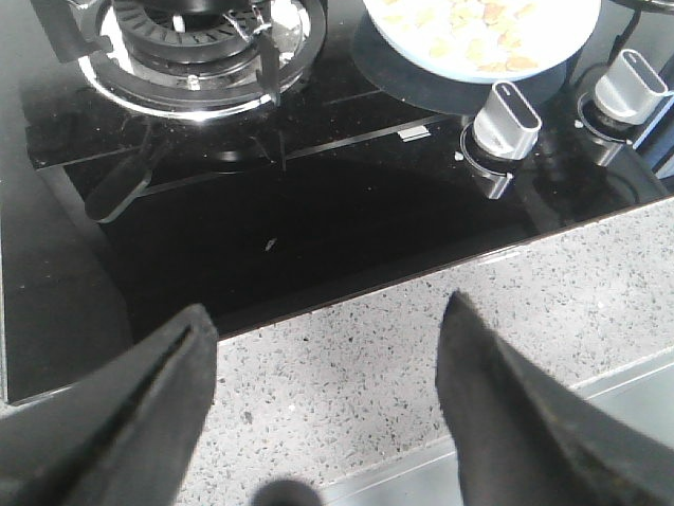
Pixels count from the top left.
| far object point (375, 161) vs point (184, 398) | Point (375, 161). |
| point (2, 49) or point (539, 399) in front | Point (539, 399). |
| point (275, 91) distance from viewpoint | 13.9 inches. |
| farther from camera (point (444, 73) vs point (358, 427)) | Point (444, 73). |
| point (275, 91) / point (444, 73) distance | 4.9 inches. |
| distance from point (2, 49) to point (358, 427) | 14.5 inches. |
